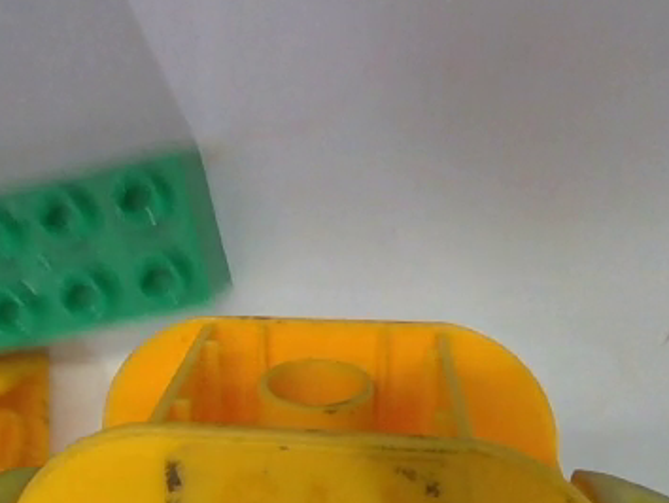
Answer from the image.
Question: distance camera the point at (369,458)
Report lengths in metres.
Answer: 0.063m.

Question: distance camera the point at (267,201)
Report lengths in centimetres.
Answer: 15.9cm.

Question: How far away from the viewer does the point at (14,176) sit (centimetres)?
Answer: 16.3cm.

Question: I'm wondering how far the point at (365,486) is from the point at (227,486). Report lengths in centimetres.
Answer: 1.2cm.

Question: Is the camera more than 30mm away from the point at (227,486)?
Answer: Yes.

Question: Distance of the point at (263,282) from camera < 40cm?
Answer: Yes.

